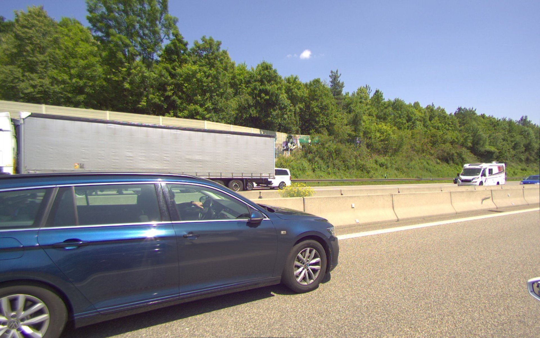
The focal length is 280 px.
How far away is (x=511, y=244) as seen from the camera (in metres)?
5.91

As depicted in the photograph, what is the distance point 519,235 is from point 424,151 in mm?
60975

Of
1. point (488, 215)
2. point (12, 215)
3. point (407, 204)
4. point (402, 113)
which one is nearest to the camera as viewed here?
point (12, 215)

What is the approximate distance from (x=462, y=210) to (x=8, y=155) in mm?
19369

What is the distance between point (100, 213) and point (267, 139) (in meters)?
16.3

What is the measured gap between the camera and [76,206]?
2577 millimetres

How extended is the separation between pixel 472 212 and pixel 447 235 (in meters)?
5.23

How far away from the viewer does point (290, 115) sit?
41851 mm

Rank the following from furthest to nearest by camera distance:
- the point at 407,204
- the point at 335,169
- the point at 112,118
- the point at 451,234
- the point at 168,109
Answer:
the point at 335,169 → the point at 168,109 → the point at 112,118 → the point at 407,204 → the point at 451,234

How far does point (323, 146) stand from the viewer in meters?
41.8

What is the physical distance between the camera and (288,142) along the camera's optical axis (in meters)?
42.9

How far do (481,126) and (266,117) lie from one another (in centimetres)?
7225

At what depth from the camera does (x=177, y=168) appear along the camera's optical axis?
53.1 feet

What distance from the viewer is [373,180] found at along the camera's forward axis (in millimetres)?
37094

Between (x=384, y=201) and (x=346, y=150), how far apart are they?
115 feet

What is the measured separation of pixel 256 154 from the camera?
1892 cm

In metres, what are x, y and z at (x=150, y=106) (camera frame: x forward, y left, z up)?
(29.34, 12.87, 6.51)

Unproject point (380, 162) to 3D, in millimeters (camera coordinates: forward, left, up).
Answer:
(49802, -19494, 1433)

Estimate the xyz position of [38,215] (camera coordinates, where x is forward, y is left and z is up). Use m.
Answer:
(3.35, 2.83, -0.52)

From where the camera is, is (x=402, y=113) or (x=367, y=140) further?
(x=402, y=113)

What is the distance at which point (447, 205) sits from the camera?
1038 cm

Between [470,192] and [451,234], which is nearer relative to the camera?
[451,234]
